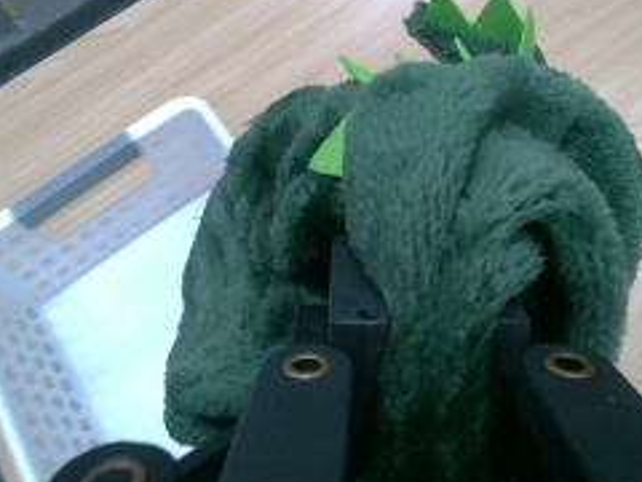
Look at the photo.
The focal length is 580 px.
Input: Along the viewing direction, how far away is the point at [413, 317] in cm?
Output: 7.8 cm
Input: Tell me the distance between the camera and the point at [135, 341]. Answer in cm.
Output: 36.7 cm
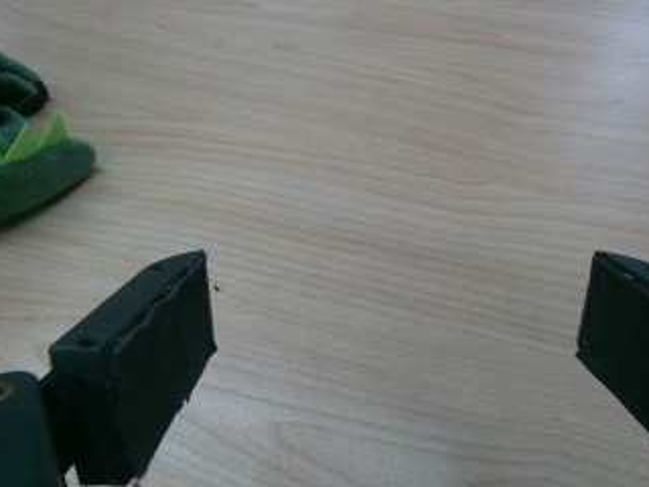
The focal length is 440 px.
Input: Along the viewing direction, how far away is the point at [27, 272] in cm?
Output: 18.0 cm
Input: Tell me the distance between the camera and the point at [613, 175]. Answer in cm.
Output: 19.8 cm
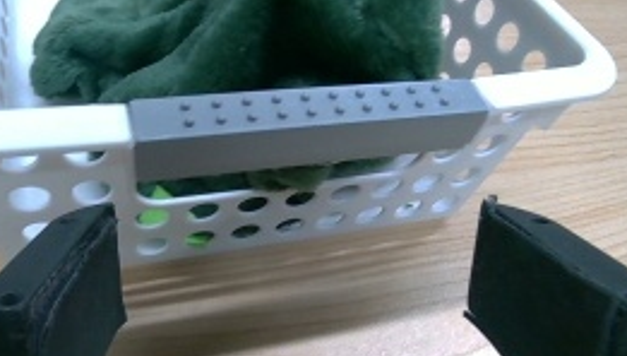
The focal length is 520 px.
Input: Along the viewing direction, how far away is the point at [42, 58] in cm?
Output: 17.5 cm
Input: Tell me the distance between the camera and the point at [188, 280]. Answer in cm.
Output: 16.1 cm
